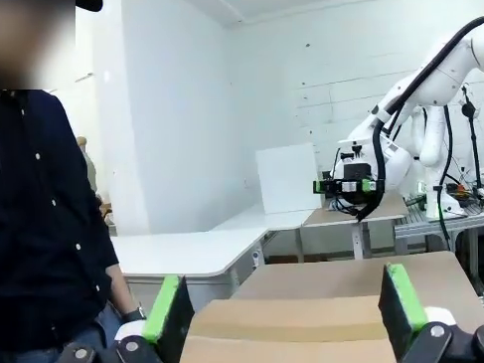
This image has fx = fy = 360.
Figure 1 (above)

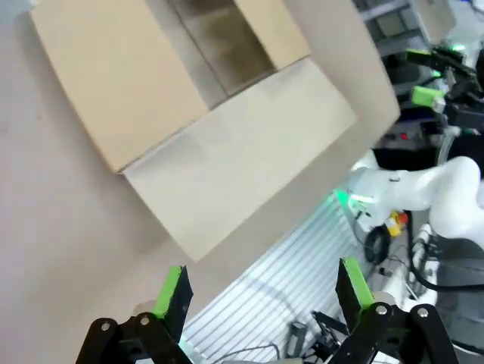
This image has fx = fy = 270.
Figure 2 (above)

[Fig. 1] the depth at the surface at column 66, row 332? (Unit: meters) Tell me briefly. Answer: Approximately 0.54 meters.
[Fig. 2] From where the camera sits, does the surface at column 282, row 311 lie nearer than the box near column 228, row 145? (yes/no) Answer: No
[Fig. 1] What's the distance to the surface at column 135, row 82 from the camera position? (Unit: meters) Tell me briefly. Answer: Maybe 1.96 meters.
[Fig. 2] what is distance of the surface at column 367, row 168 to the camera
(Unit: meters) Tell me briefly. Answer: I'd say 0.79 meters.
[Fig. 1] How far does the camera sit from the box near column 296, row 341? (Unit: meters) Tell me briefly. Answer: 0.45 meters from the camera.
